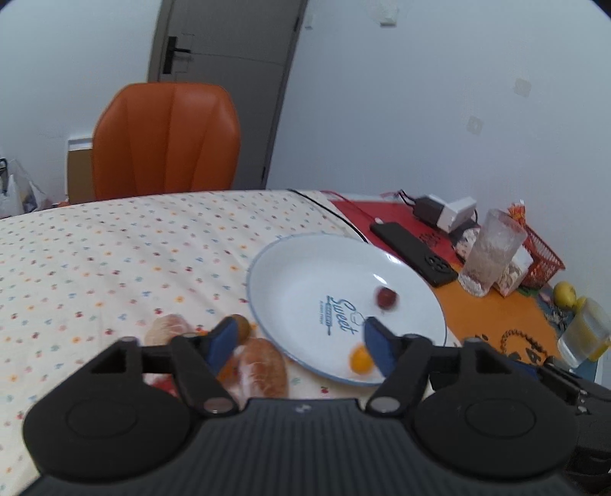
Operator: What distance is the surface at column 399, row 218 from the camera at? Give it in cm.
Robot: 56.9
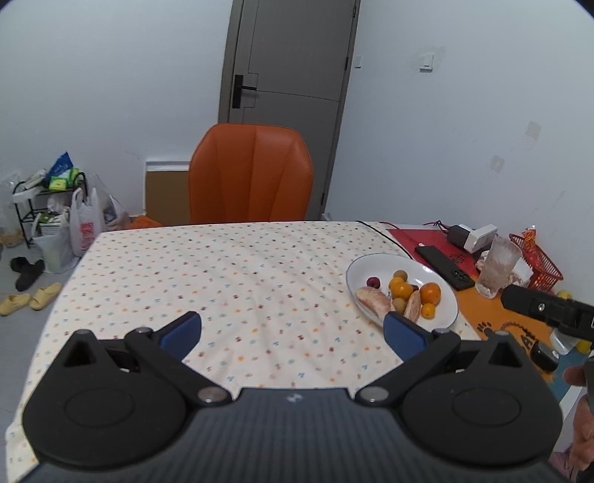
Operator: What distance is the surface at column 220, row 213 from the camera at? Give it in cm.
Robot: 108.2
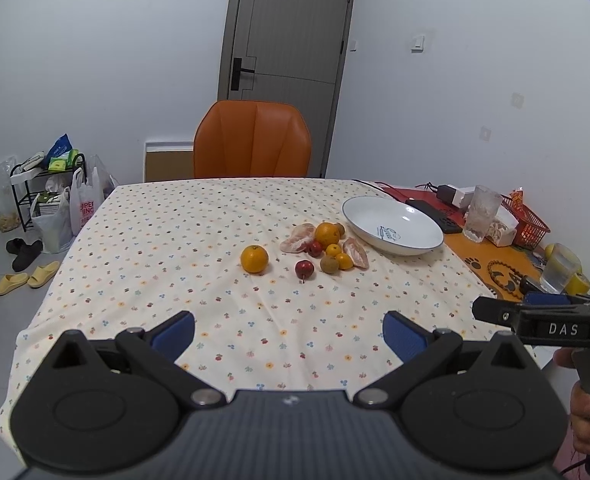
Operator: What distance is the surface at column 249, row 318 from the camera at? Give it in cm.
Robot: 32.6
